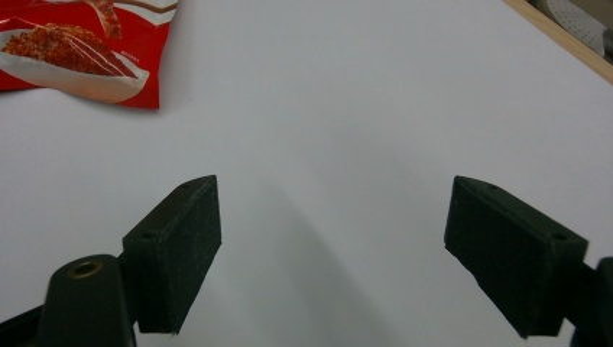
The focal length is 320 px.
- lens-to-packet seen at (80, 58) distance (centimeters): 15.9
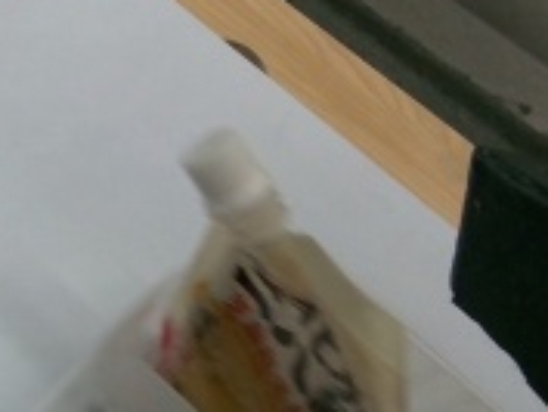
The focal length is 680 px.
- lens-to-point (239, 97) distance (centimeters): 39.6
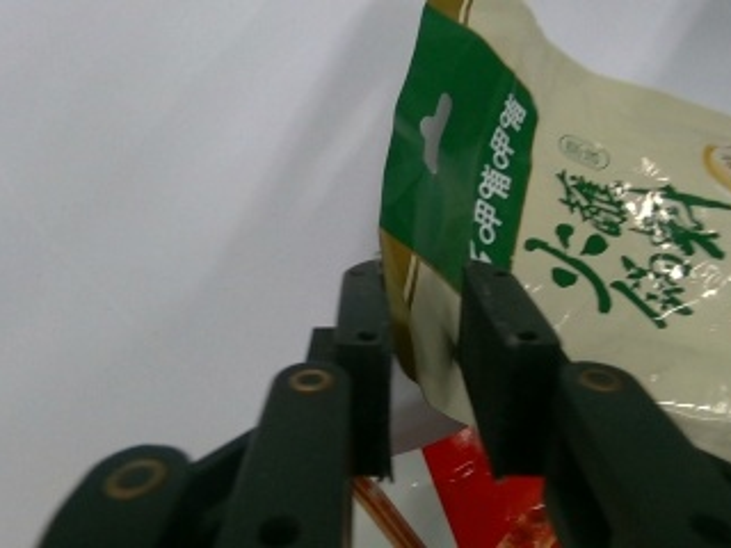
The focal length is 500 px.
- lens-to-point (480, 119) distance (centimeters): 13.4
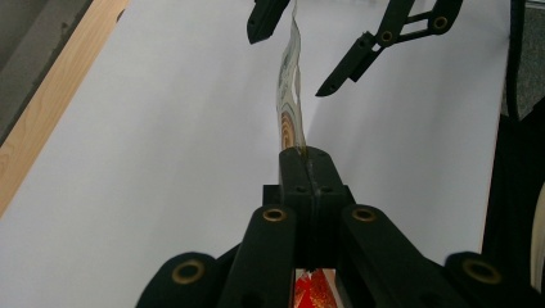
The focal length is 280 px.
- lens-to-point (319, 254) distance (centimeters): 8.6
